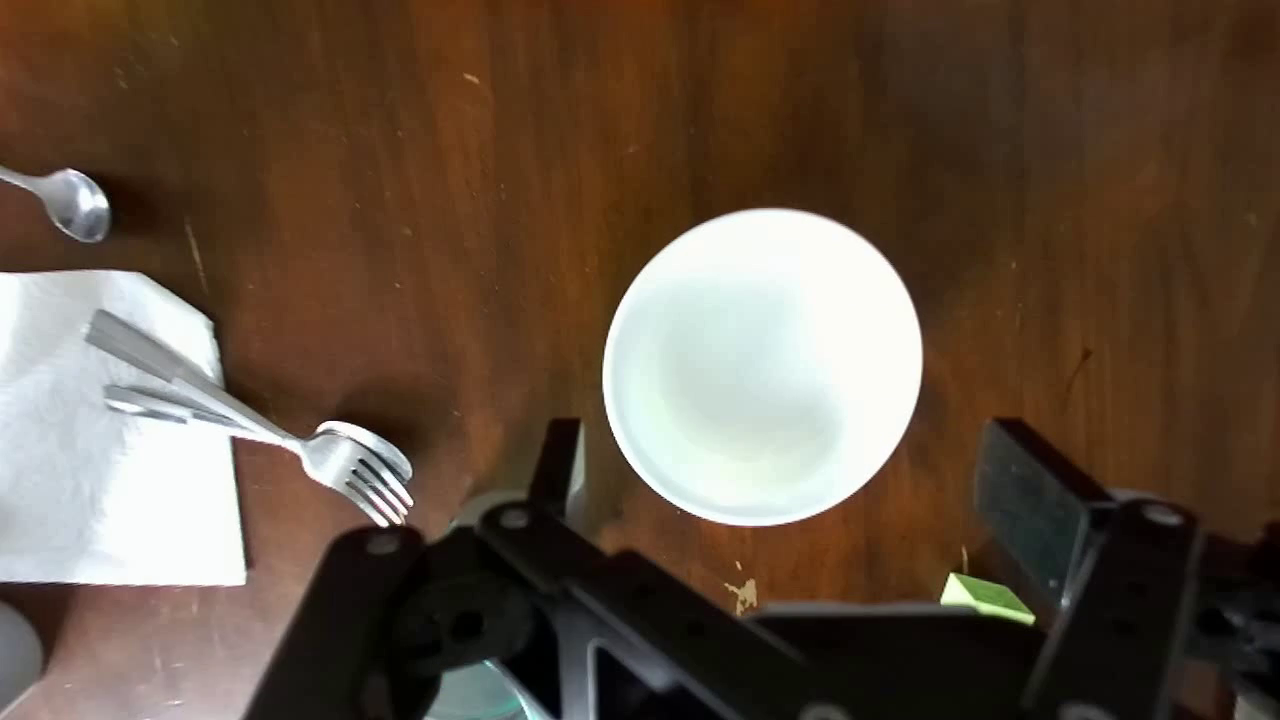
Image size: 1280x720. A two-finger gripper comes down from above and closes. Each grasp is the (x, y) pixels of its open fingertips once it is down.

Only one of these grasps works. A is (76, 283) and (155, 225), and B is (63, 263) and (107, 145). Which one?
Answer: B

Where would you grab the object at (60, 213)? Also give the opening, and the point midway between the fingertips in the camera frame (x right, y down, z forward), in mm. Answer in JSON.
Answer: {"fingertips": [[85, 255], [107, 163]], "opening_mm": 47, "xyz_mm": [-262, -74, 350]}

